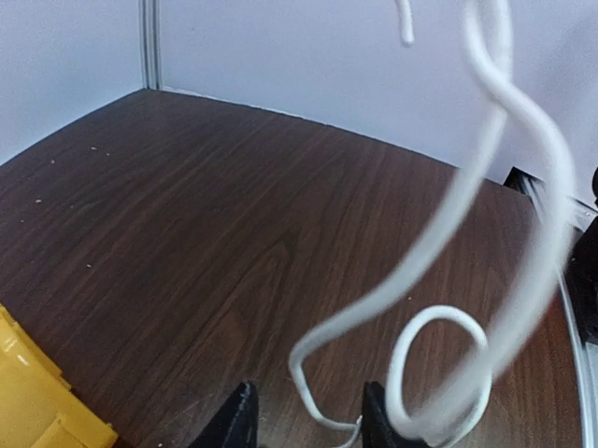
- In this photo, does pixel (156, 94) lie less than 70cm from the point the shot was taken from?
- Yes
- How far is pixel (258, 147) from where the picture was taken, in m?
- 0.368m
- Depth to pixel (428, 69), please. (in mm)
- 391mm
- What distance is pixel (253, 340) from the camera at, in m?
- 0.187m
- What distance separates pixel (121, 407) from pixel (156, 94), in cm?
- 51.9cm
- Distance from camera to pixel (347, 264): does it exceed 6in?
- Yes
